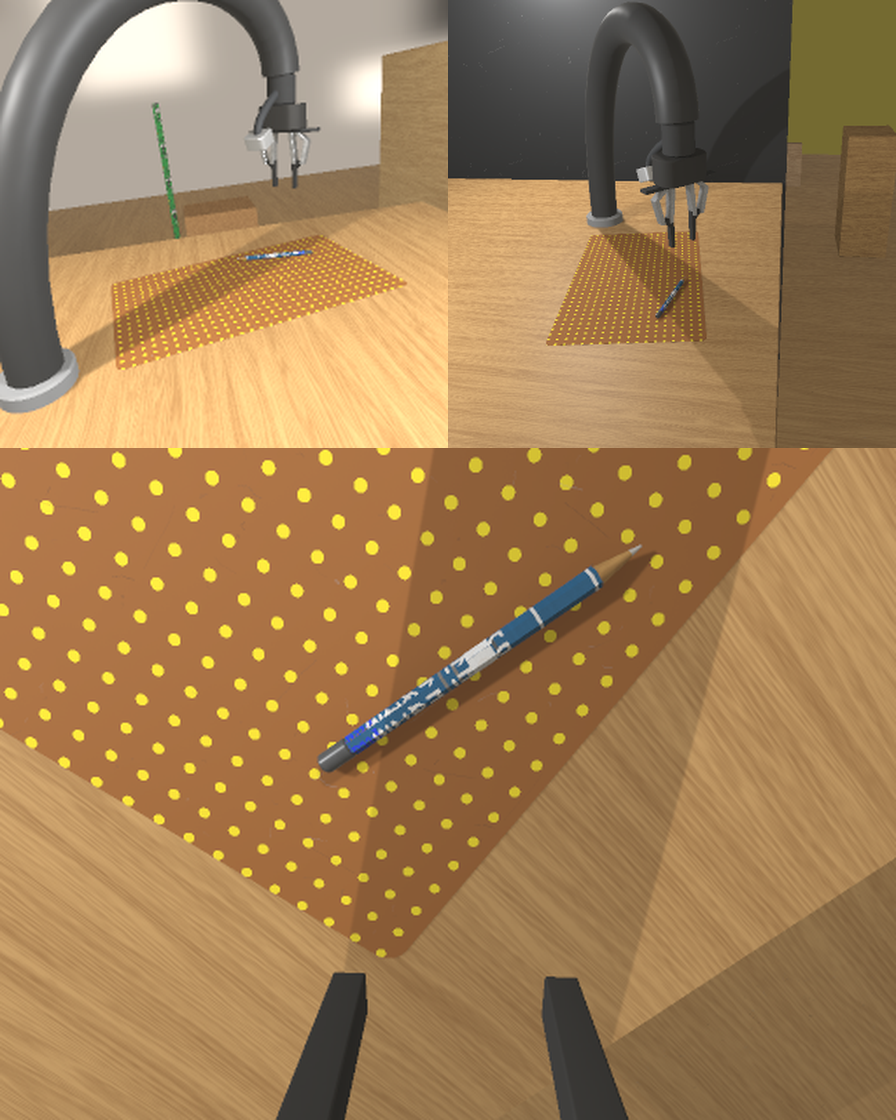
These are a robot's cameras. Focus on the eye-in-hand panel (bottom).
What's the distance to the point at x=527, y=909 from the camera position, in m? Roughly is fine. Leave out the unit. 0.25
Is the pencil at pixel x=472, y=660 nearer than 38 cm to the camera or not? Yep.
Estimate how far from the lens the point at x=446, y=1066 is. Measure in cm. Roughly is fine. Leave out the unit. 28
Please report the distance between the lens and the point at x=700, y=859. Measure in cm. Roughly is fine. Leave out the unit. 24
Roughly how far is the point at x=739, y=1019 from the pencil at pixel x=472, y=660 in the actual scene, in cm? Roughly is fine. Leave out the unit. 152
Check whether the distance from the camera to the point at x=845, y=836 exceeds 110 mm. Yep.
